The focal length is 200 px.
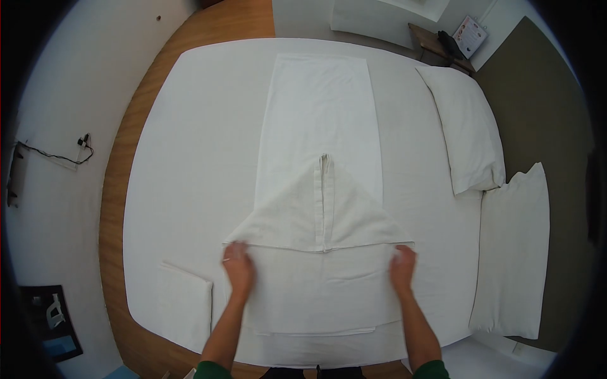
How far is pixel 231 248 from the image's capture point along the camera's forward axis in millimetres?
516

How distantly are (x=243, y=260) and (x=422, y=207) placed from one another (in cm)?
60.8

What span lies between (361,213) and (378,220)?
0.194 feet

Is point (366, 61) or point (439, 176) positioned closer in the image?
point (439, 176)

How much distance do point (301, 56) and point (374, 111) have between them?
415mm

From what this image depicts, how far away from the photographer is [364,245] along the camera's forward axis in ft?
1.873

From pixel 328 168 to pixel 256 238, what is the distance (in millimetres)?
309

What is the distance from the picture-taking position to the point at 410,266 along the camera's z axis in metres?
0.492

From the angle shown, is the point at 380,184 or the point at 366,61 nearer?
the point at 380,184

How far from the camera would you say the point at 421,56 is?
1018 mm

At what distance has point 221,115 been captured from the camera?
62.9 cm

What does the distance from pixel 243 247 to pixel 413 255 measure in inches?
19.99

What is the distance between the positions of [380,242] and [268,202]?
0.373 meters

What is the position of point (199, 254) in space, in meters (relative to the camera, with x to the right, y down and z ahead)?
(-0.349, 0.192, 0.562)

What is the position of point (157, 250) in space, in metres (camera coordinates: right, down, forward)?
(-0.542, 0.197, 0.549)

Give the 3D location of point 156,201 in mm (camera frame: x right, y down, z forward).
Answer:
(-549, 15, 574)

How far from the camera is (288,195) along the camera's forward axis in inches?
23.61

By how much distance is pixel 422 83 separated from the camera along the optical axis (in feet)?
2.343

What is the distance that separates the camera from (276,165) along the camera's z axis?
24.32 inches

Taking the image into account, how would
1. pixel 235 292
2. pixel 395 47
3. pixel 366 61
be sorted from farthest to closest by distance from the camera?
pixel 395 47 > pixel 366 61 > pixel 235 292

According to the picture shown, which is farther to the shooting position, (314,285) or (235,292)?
(314,285)

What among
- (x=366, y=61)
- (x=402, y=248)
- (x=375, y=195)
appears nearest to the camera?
(x=402, y=248)

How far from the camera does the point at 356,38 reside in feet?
3.457
